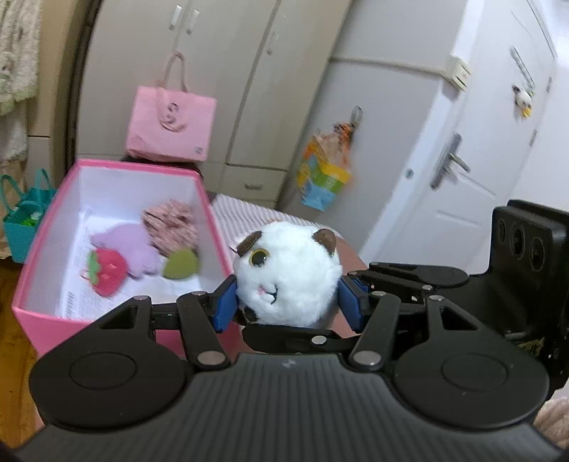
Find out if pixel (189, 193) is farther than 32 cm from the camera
yes
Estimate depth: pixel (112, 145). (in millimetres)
872 mm
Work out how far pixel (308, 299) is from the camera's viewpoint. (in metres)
0.133 m
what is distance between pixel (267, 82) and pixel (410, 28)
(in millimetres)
644 mm
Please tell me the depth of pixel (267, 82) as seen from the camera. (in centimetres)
104.8 cm
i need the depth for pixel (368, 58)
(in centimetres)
91.8 cm
